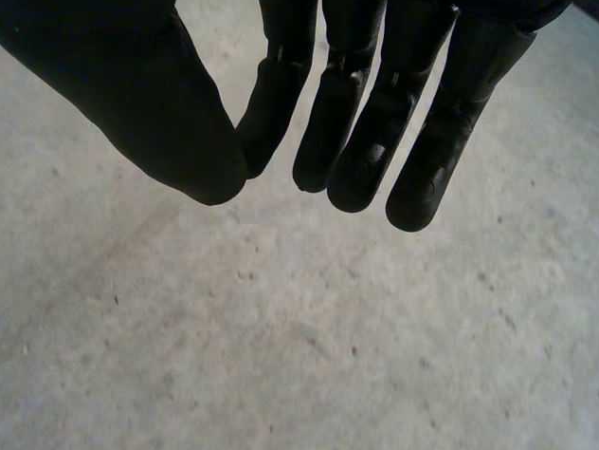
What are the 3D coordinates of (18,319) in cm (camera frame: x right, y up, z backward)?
(-35.5, -11.9, -46.6)

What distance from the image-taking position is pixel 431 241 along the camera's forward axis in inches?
25.09

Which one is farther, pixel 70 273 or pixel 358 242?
pixel 358 242

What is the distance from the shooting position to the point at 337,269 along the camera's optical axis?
0.582 m

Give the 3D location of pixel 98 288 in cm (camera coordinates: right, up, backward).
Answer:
(-27.1, -8.5, -49.9)

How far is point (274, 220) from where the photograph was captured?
59.2 cm

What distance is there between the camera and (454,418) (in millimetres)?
529

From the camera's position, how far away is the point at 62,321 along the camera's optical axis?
1.558ft

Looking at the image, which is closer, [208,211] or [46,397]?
[46,397]

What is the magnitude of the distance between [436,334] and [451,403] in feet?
0.313

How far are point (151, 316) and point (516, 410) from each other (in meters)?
0.543

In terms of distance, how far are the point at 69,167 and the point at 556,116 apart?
3.236 ft

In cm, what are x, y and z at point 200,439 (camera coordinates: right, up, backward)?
(-12.1, -26.2, -45.6)

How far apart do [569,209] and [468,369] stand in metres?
0.412

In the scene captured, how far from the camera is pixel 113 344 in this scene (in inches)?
18.77

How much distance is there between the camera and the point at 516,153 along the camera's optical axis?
30.17 inches

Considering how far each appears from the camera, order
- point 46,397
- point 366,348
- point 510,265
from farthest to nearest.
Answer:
point 510,265 → point 366,348 → point 46,397

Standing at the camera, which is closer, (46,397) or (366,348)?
(46,397)

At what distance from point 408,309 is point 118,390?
416 millimetres

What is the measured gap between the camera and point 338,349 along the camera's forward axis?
53.3cm

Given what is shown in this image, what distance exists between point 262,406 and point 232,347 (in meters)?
0.084

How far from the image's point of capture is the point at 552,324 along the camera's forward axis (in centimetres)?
62.2

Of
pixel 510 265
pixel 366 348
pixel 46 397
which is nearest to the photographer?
pixel 46 397
